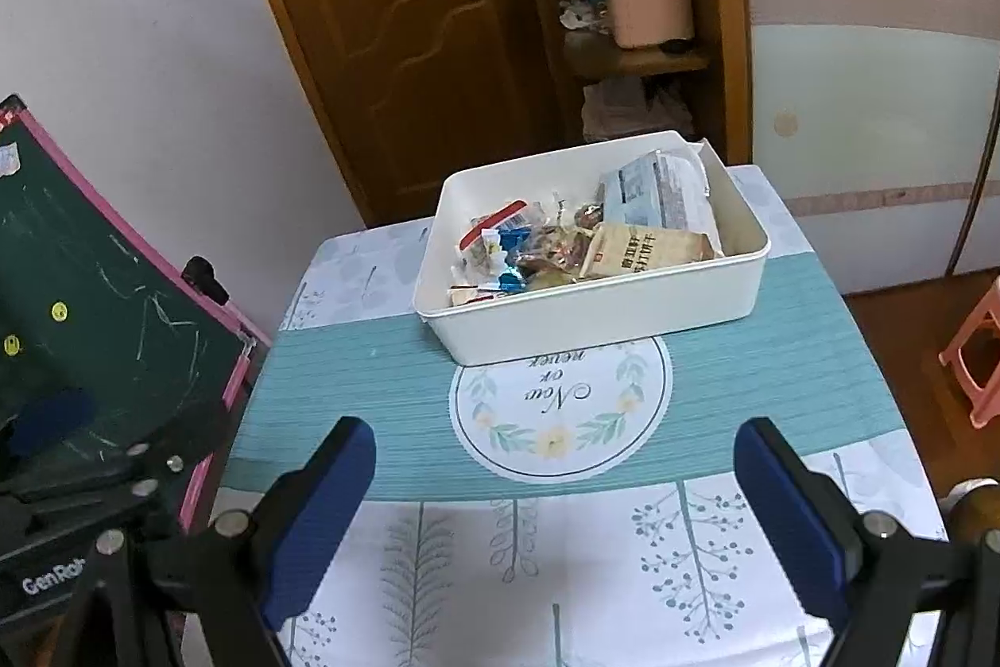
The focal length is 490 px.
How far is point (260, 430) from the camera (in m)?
0.450
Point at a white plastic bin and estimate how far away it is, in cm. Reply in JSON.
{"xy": [617, 312], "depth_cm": 41.4}
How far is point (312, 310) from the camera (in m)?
0.585
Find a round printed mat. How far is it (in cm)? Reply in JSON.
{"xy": [561, 415], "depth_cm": 40.5}
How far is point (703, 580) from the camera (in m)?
0.277
